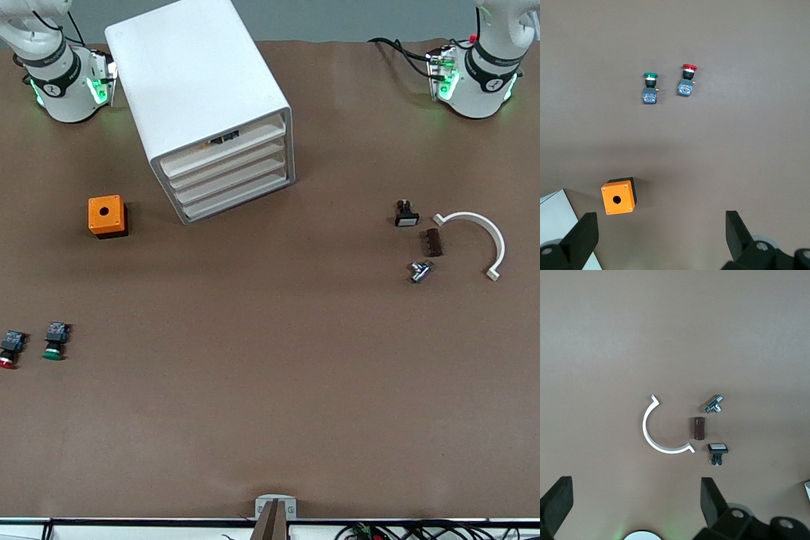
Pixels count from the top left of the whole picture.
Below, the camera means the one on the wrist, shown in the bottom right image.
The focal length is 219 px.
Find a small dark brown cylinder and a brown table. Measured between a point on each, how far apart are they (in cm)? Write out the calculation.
Small dark brown cylinder: pixel (698, 428), depth ≈ 60.9 cm
Brown table: pixel (569, 354), depth ≈ 60.2 cm
Offset in the image plane ≈ 41.2 cm
Depth offset = 60.9 − 60.2 = 0.7 cm
Total distance = √(offset in the image plane² + depth offset²) = √(41.2² + 0.7²) = 41.2 cm
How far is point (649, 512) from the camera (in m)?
0.692
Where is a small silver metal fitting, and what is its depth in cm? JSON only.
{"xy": [714, 404], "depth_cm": 60.0}
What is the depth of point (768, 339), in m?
0.578
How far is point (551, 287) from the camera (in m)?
0.569
